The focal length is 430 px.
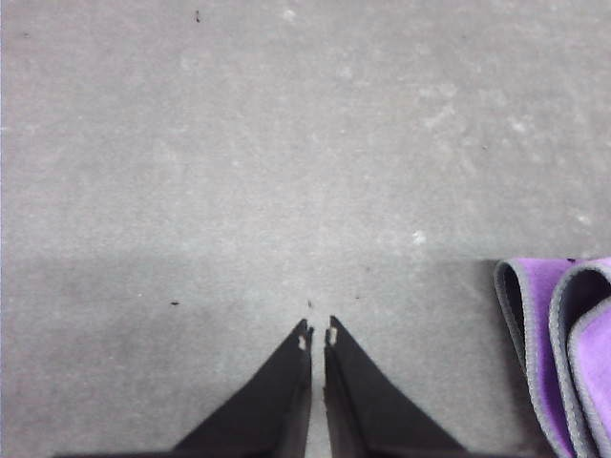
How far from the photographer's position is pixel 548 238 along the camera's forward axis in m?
0.298

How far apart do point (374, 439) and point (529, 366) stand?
194mm

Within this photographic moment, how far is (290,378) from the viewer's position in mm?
91

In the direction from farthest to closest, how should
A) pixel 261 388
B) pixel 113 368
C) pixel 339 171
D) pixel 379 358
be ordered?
pixel 339 171 → pixel 379 358 → pixel 113 368 → pixel 261 388

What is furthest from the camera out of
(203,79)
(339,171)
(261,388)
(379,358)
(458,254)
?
(203,79)

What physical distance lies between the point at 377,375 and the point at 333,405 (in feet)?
0.052

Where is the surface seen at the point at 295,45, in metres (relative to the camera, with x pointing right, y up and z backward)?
(-0.019, 0.154, -0.366)

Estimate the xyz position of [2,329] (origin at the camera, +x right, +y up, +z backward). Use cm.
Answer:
(-15.7, -5.1, -21.6)

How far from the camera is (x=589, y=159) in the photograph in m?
0.345

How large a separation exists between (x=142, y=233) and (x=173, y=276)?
0.112 ft

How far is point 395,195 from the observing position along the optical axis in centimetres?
29.8

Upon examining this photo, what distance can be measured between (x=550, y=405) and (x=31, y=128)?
347 millimetres

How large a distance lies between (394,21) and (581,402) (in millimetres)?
342

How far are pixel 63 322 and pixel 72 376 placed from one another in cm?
2.9

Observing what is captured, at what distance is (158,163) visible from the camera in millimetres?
283

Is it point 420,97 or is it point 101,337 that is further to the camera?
point 420,97

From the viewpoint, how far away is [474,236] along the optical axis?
0.952 feet

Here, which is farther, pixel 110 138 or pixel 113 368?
pixel 110 138

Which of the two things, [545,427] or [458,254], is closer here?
[545,427]

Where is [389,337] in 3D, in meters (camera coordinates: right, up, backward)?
(0.040, -0.061, -0.244)

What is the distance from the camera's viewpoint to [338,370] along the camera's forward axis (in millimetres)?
95

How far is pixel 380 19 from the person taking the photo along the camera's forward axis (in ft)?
1.324

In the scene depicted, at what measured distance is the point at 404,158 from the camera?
31.7 centimetres
